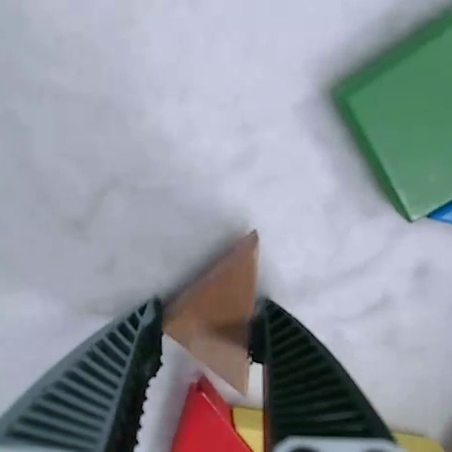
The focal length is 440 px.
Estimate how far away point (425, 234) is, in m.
0.112
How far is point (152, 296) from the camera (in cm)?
11.6
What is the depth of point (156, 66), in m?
0.095
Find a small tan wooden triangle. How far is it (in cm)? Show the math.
Pixel: (224, 290)
Edge pixels: (166, 302), (255, 312)
Apparent size = sqrt((255 - 166)^2 + (312 - 302)^2) = 90 px
Real size: about 2.3 cm
Depth = focal length * real size / apparent size = 440 * 2.3 / 90 = 11.2 cm
